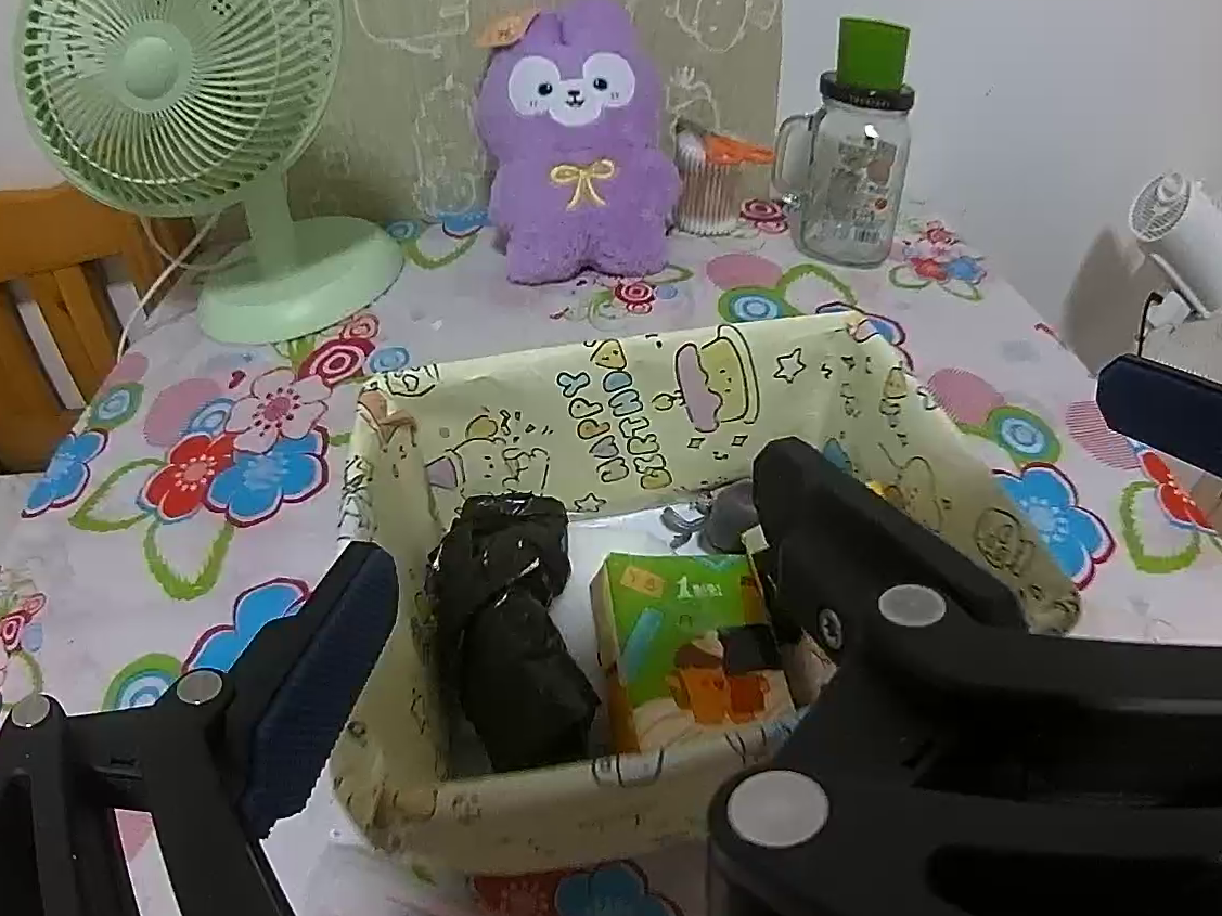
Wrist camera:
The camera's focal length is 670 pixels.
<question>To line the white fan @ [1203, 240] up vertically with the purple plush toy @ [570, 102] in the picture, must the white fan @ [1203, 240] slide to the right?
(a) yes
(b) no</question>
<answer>b</answer>
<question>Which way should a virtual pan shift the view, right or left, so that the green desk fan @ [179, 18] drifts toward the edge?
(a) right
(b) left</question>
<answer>a</answer>
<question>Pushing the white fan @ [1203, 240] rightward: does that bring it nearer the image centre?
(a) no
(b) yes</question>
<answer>a</answer>
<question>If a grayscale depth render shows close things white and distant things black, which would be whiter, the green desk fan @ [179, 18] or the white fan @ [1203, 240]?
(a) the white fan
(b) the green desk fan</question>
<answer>b</answer>
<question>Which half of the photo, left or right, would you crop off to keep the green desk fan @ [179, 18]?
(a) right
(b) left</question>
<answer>a</answer>
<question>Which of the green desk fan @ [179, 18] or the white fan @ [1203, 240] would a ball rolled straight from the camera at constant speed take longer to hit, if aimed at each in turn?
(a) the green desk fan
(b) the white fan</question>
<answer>b</answer>
